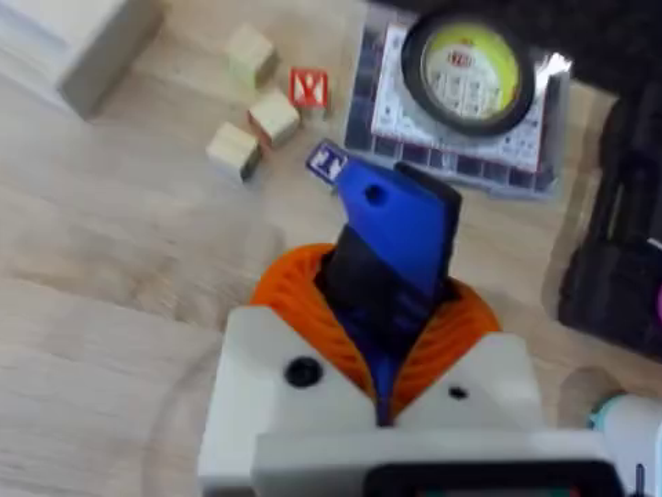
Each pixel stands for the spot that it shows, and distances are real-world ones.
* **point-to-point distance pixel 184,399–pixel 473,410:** 31.4 centimetres
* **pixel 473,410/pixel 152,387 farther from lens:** Pixel 152,387
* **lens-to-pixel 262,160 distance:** 42.6 centimetres
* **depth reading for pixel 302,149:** 43.1 centimetres
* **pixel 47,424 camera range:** 38.2 centimetres
